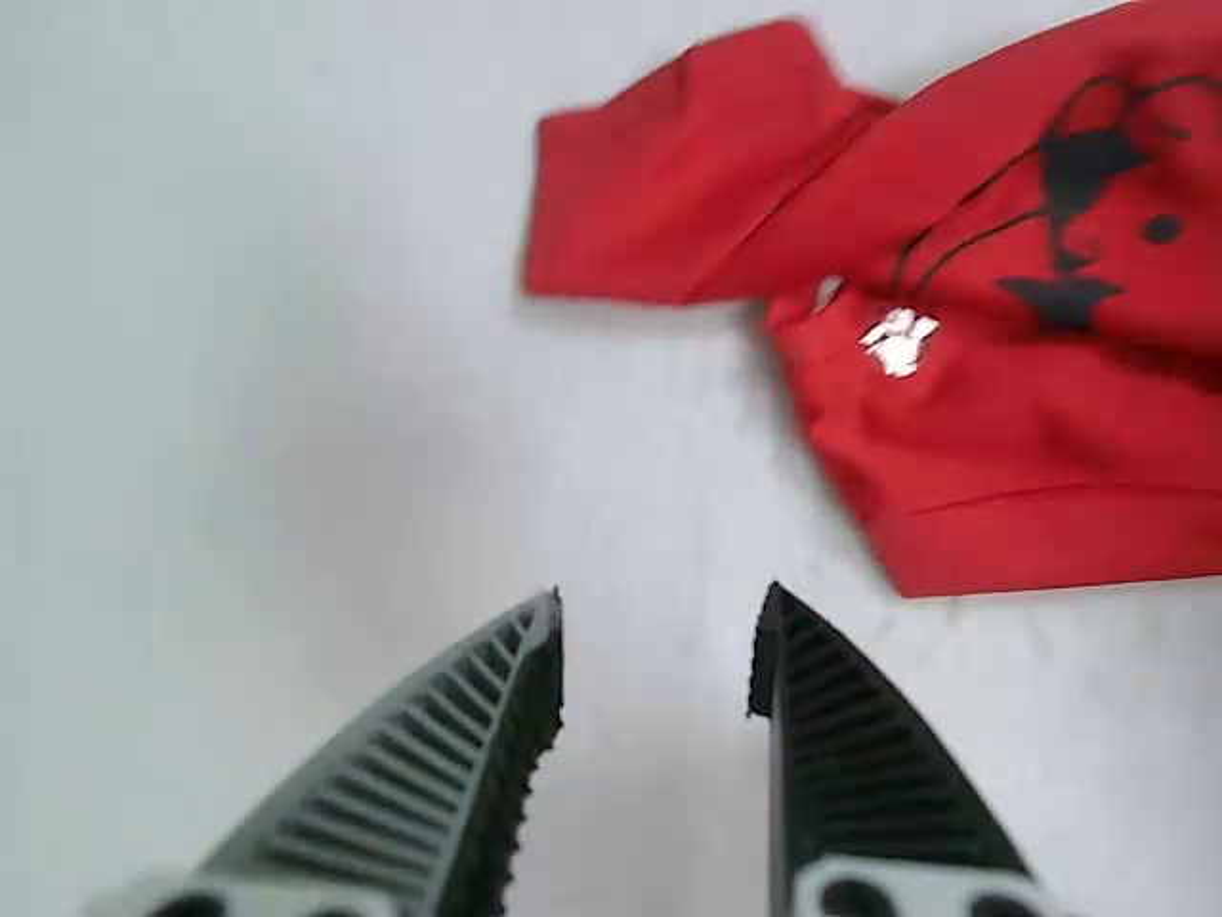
### In the real world, how wide is the small white tag at (892, 342)? A rough figure will do.
About 2 cm

### Depth to the small white tag at (892, 342), please. A rough figure will do.
About 27 cm

### Give me the range from the camera to the red cloth. A rough figure will do.
About 26 cm

